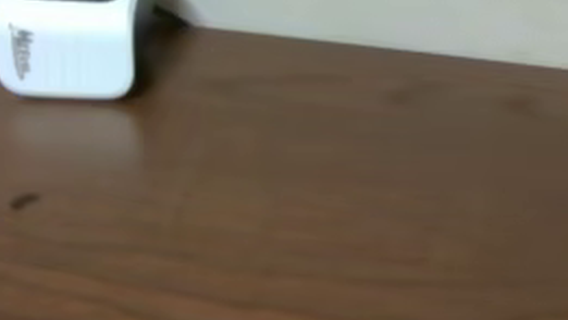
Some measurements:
- Is pixel (342, 310) farther from the camera than pixel (179, 188), or is it the other way around?
= pixel (179, 188)
- What distance separates pixel (107, 11) from the camera? In millimetres, please. Digits only.
= 483
- From the camera, how far is pixel (162, 138)? In millimetres, please. Digits only.
= 470
- Any idea how far pixel (179, 188) is from pixel (342, 310)? In millimetres, please. Digits only.
= 133
- Which is at less depth: pixel (436, 94) or pixel (458, 199)?
= pixel (458, 199)
- Could you estimate how far pixel (1, 127) is from the camera? In millimetres, please. Digits only.
= 477
- What's the straight distance from pixel (162, 138) over to pixel (436, 94)? In millimetres, please. Digits only.
= 205
